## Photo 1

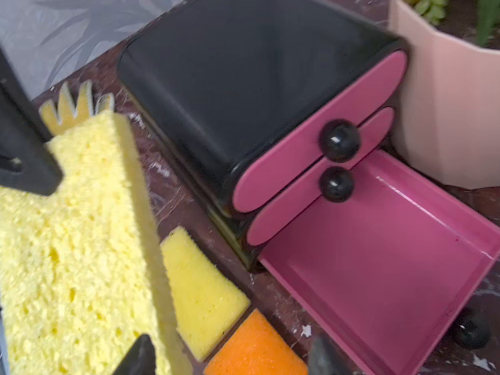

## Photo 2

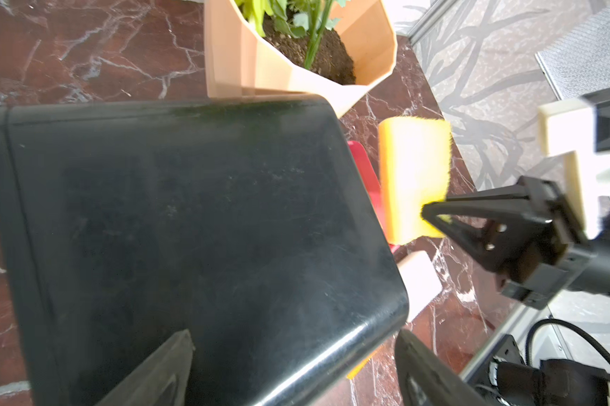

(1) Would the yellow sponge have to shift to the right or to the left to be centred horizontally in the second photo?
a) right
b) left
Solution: b
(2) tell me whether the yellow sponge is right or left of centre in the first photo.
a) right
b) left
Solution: b
